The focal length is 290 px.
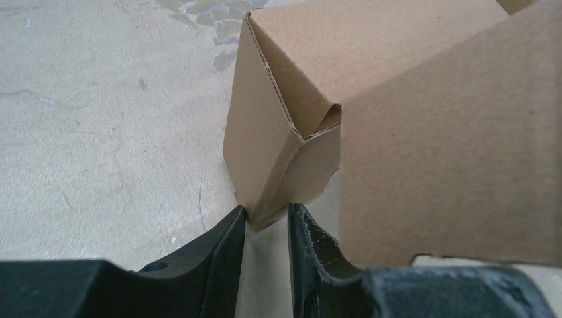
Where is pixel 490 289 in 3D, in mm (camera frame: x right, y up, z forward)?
(23, -15, 32)

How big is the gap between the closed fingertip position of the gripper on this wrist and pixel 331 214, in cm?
4.8

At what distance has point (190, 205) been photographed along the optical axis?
6.30 inches

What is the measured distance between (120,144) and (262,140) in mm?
105

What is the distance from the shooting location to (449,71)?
0.059 meters

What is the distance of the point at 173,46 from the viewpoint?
216 mm

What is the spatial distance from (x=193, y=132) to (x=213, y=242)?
0.356 feet

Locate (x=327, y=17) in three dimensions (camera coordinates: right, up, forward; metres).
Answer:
(0.016, 0.056, 0.110)

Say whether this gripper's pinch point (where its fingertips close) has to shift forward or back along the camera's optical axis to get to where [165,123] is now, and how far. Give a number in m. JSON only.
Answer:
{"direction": "forward", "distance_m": 0.033}

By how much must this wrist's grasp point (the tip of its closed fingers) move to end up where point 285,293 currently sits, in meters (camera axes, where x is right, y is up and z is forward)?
(0.008, -0.045, 0.001)

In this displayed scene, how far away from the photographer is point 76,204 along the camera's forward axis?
14.6cm

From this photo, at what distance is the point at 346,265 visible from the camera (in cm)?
7.2

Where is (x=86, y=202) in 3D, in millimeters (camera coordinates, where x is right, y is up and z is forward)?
(-104, -21, 148)

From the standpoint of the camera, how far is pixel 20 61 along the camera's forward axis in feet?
0.587

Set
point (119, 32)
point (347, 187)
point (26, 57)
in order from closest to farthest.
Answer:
point (347, 187)
point (26, 57)
point (119, 32)

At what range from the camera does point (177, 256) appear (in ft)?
0.262

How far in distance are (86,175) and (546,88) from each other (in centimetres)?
18.7

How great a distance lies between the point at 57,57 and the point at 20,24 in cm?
3.9

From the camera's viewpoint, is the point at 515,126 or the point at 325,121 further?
the point at 325,121

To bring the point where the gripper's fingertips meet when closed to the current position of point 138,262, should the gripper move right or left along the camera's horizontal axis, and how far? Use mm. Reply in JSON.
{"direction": "left", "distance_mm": 65}

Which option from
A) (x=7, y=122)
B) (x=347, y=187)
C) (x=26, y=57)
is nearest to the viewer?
(x=347, y=187)

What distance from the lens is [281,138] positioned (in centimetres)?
9.8

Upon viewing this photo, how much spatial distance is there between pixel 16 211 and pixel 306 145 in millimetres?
149

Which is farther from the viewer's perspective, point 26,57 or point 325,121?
point 26,57

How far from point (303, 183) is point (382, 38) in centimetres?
7.0

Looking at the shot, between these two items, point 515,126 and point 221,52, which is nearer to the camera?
point 515,126

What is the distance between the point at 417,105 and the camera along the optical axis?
2.51 inches
